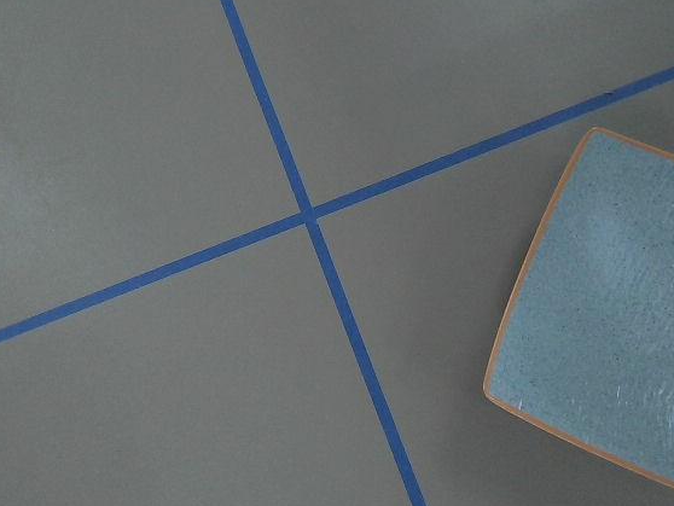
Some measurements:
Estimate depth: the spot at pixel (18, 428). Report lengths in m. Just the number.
0.461

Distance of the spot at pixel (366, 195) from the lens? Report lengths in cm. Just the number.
46.5

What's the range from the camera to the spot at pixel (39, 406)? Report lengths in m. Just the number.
0.463

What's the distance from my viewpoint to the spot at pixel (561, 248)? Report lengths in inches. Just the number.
15.2

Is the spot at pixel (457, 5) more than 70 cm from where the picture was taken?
no

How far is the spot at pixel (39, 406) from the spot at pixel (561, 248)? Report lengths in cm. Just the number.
42.6

